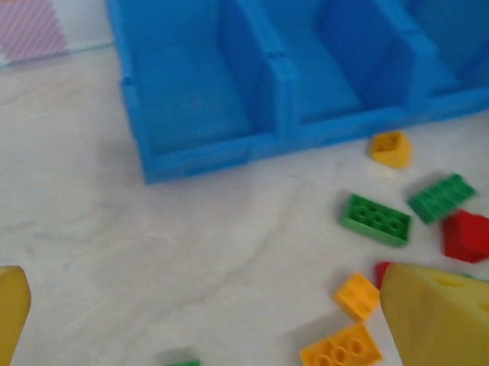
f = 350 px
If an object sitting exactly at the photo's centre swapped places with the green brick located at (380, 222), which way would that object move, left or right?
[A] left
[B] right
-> B
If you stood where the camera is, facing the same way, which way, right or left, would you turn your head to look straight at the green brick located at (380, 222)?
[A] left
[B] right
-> B
